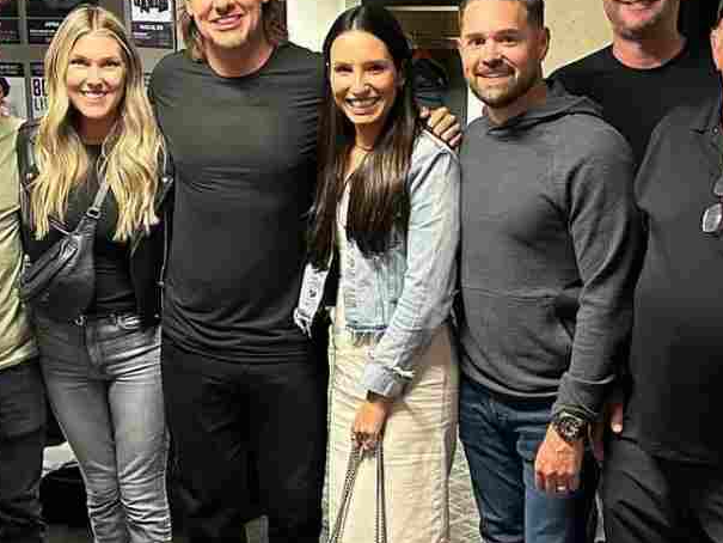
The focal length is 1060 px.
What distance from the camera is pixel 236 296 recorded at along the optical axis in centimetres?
207

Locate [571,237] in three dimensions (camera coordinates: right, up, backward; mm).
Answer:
(354, 58, -1781)

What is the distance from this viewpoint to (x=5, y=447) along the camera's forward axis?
88.8 inches

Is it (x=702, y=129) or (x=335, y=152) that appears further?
(x=335, y=152)

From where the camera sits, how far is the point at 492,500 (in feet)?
6.60

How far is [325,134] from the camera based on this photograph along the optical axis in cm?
202

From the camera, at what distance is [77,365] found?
2.22m

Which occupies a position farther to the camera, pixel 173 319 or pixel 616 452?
pixel 173 319

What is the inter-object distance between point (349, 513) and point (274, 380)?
289 mm

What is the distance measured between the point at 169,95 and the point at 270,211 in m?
0.36

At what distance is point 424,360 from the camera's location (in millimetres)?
1949

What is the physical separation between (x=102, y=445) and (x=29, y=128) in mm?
685

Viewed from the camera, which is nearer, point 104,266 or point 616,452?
point 616,452

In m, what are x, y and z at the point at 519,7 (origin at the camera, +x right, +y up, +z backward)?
(0.27, 0.45, -1.78)

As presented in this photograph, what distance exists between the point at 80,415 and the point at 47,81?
70 cm

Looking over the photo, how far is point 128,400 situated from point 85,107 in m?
0.61

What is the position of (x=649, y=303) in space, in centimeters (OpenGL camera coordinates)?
(45, -5, -166)

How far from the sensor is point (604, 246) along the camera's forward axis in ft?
5.69

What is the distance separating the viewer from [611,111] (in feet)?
6.45

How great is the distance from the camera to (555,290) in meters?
1.81

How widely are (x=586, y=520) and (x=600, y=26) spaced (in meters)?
1.17
